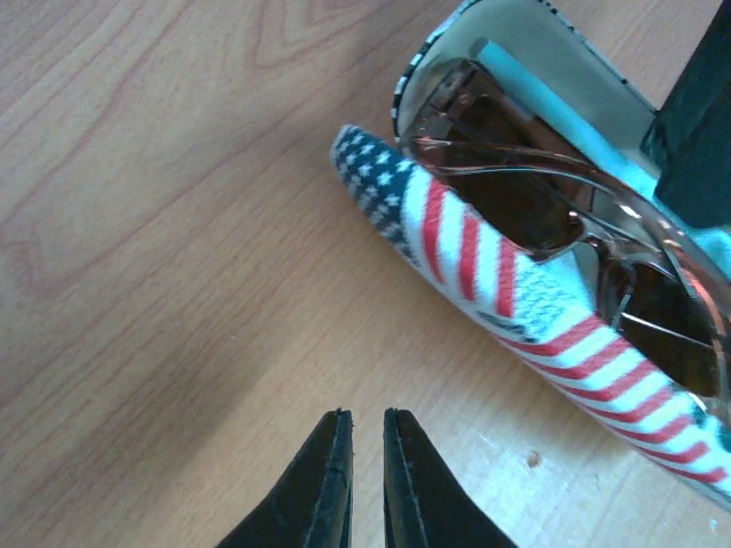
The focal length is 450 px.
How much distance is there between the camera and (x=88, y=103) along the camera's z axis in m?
0.128

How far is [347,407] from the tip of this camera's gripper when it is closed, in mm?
41

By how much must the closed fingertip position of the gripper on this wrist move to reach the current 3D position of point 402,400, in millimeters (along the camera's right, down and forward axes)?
(11, 4, 45)

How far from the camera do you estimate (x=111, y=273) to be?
123 millimetres

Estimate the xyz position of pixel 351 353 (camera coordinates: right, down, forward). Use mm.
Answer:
(-3, 24, 138)

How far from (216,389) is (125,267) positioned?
43mm

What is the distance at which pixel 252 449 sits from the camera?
0.127 metres

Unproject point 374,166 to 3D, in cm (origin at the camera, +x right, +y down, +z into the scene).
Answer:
(0.3, -2.4, 9.8)

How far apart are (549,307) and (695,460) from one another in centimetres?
5.2

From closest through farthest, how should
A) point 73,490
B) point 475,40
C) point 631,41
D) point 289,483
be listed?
point 289,483 < point 73,490 < point 475,40 < point 631,41

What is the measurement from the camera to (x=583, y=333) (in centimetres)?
9.5

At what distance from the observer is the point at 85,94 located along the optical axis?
12.8 centimetres

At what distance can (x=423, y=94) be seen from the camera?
5.32 inches

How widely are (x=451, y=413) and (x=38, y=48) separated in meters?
0.164

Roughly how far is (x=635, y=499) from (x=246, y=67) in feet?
0.649

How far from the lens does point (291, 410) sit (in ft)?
0.430

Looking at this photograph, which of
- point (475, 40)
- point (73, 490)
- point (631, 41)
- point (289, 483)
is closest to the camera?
point (289, 483)

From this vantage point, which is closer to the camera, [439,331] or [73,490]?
[73,490]

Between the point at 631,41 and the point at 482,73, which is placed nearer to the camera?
the point at 482,73

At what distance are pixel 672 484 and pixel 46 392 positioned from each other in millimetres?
206

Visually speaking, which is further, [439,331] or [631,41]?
[631,41]

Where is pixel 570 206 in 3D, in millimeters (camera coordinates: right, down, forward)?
(61, -20, 129)

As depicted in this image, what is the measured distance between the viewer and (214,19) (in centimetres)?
14.0

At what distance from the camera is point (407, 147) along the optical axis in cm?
12.7

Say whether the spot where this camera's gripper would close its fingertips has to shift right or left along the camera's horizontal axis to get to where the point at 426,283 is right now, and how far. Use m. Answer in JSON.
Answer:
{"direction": "right", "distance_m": 0.020}

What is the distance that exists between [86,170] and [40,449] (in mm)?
75

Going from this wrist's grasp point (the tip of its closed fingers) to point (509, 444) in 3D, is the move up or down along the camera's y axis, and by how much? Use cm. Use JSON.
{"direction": "down", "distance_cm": 2.1}
